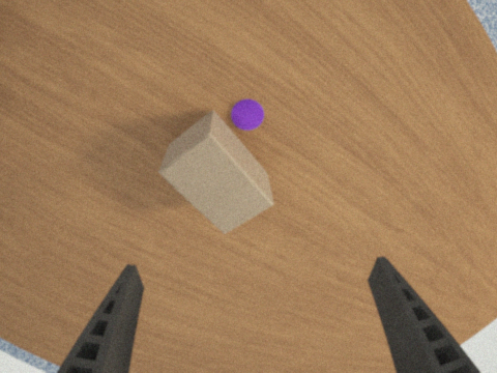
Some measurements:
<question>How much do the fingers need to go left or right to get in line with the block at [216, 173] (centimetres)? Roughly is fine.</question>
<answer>left 2 centimetres</answer>
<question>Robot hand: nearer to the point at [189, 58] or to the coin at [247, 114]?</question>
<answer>the coin at [247, 114]</answer>
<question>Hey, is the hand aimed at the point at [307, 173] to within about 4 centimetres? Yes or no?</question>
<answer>no</answer>
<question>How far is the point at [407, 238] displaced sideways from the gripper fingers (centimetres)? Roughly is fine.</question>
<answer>right 18 centimetres</answer>
